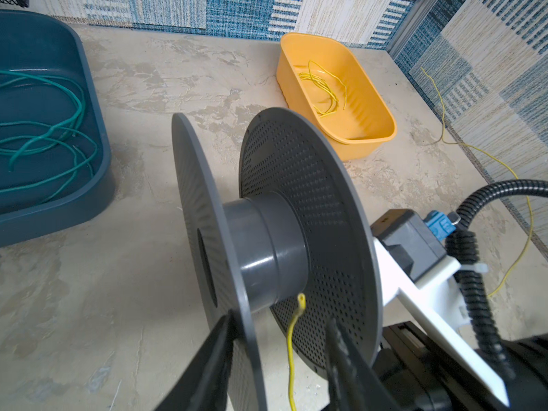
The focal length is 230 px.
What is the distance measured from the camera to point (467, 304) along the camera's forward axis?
12.0 cm

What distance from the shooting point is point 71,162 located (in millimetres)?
269

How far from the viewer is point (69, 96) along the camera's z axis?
301mm

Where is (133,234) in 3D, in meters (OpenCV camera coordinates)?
(-0.155, 0.029, 0.260)

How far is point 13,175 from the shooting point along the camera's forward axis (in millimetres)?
248

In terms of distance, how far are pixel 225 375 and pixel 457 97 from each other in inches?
30.58

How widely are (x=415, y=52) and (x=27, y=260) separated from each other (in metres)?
0.907

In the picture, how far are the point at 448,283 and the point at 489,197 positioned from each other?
2.48 inches

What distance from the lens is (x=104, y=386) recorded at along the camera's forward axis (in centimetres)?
20.4

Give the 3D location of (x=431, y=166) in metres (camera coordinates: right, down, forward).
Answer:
(0.337, -0.078, 0.481)

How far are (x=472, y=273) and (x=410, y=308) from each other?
1.52 inches

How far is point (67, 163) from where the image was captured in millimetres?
268

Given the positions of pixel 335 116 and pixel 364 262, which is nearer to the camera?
pixel 364 262

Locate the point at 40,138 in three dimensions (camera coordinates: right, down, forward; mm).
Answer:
(-246, -67, 248)

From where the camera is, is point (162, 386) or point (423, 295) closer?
point (423, 295)

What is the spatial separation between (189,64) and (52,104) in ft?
0.661

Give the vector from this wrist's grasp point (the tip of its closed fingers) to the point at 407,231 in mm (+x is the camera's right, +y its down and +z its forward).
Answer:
(69, -36, 24)

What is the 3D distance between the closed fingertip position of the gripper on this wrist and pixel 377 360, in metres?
0.094

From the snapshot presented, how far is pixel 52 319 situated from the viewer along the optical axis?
0.697 ft

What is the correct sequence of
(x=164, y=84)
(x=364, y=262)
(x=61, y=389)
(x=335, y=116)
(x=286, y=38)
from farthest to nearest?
(x=335, y=116) > (x=286, y=38) > (x=164, y=84) > (x=61, y=389) > (x=364, y=262)

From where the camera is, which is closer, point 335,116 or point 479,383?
point 479,383

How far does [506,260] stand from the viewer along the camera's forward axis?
42.5 cm

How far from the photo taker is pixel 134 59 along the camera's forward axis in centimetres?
36.6

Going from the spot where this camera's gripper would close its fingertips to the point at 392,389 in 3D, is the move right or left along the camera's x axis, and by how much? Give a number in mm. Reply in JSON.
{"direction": "right", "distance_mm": 63}

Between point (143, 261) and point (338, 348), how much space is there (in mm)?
239

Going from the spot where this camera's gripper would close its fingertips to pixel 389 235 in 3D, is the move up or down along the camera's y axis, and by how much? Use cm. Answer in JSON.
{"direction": "up", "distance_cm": 3.4}

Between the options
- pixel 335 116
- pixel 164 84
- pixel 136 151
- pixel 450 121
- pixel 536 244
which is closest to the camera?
pixel 136 151
